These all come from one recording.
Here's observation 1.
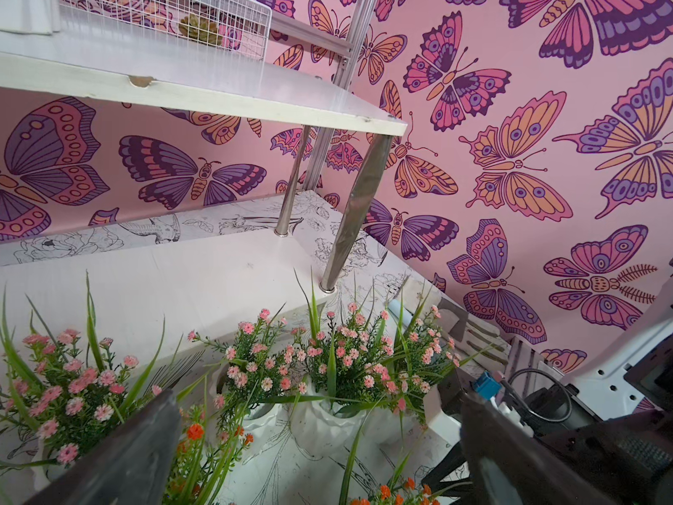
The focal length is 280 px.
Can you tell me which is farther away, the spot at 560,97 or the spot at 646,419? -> The spot at 560,97
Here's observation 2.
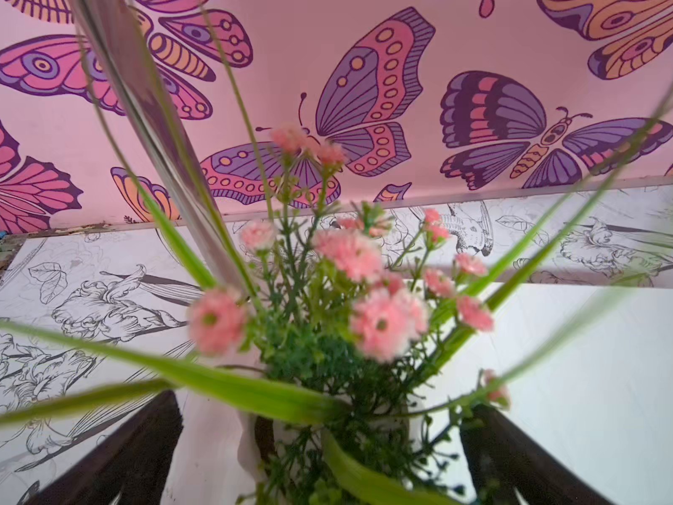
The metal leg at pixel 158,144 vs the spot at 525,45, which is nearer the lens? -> The metal leg at pixel 158,144
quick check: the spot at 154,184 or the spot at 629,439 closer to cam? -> The spot at 629,439
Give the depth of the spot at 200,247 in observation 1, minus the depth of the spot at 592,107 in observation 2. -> 0.104 m
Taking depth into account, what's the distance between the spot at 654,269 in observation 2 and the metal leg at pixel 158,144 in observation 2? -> Approximately 0.524 m
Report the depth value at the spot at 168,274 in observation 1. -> Approximately 0.415 m
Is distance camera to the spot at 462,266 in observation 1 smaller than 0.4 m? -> No
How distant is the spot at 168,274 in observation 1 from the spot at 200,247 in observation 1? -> Approximately 0.078 m
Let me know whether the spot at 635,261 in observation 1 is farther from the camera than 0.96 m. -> No
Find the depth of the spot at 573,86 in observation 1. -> Approximately 0.540 m
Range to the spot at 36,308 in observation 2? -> Approximately 0.298 m
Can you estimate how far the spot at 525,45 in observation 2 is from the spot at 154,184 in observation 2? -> Approximately 0.466 m
